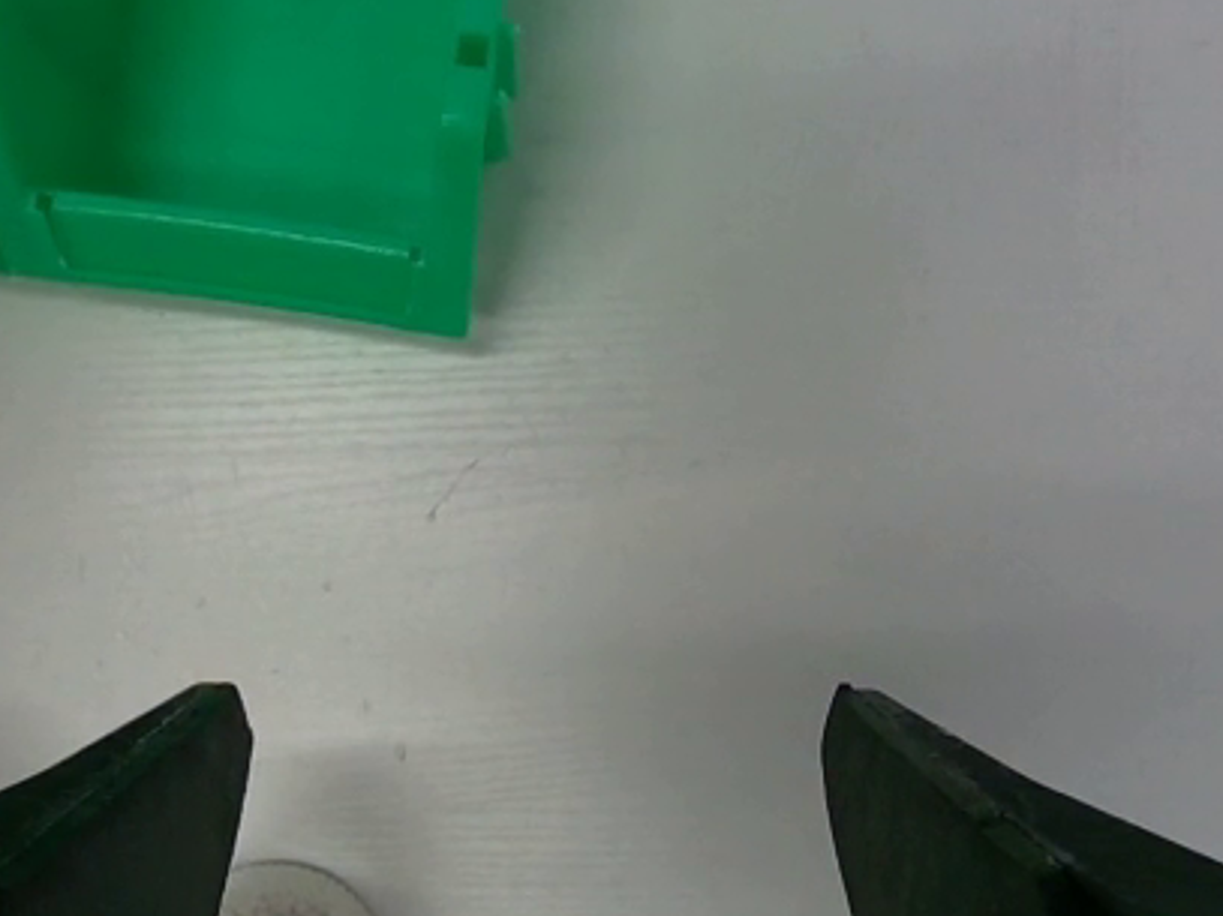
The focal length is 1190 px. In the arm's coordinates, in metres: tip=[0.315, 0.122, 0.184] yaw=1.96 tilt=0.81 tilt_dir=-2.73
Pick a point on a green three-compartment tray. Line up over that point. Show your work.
Green three-compartment tray: pixel (208, 64)
Going straight down, the gripper lands at: (557, 589)
Error right in the picture: about -0.095 m
Error up in the picture: about 0.146 m
Picture right, in the arm's axes = (cos(yaw), sin(yaw)) = (cos(1.96), sin(1.96)) = (-0.379, 0.925)
Picture up, in the arm's axes = (-sin(yaw), cos(yaw)) = (-0.925, -0.379)
Move = error right * picture right + error up * picture up = -0.095 * (-0.379, 0.925) + 0.146 * (-0.925, -0.379) = (-0.099, -0.143) m
New position = tip + move = (0.315, 0.122) + (-0.099, -0.143) = (0.216, -0.021) m
Length of the move = sqrt((-0.099)^2 + (-0.143)^2) = 0.174 m
Lined up already (within 0.02 m)? 0.174 >= 0.02, so no
